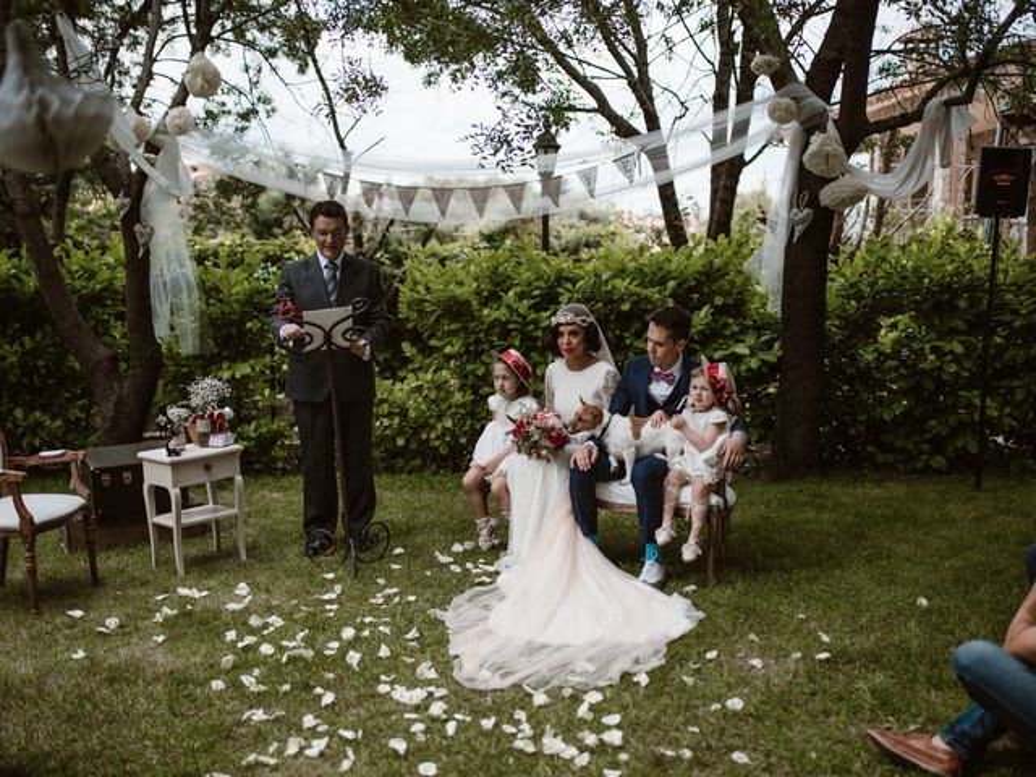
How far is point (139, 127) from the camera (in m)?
5.41
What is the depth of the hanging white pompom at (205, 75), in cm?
521.5
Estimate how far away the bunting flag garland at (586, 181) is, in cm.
544.7
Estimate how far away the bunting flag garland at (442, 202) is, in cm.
552.3
